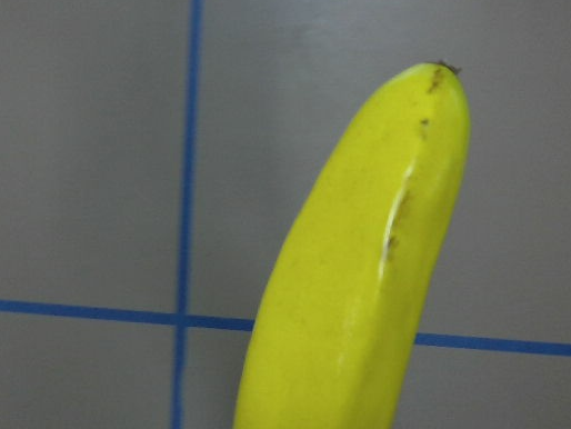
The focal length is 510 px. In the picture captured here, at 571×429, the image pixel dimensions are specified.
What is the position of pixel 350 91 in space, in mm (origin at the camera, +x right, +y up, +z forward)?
(55, 105, 436)

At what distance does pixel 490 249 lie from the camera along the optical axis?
1.429ft

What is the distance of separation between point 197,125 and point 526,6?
0.973 ft

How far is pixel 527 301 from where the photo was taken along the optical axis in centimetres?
43.5

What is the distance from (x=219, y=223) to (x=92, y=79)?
0.168 metres

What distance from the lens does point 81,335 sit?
43.3 centimetres

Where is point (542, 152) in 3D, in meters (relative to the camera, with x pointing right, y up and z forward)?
(0.214, 0.052, 0.437)

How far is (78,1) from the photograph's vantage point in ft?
1.432

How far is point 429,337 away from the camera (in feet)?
1.425

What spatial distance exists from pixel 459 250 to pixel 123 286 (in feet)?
0.932

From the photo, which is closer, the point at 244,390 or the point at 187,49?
the point at 244,390

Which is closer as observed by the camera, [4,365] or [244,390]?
[244,390]

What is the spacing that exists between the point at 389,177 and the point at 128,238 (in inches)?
13.62

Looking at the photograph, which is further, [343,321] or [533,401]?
[533,401]

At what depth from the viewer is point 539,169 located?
0.436 metres

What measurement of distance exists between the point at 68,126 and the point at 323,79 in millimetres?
225

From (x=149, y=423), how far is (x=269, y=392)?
0.352 meters

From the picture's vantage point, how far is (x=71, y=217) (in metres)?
0.434

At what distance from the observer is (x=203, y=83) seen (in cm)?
43.6

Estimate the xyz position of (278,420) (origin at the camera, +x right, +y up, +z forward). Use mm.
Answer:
(-2, -49, 123)

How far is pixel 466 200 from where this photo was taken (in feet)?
1.430
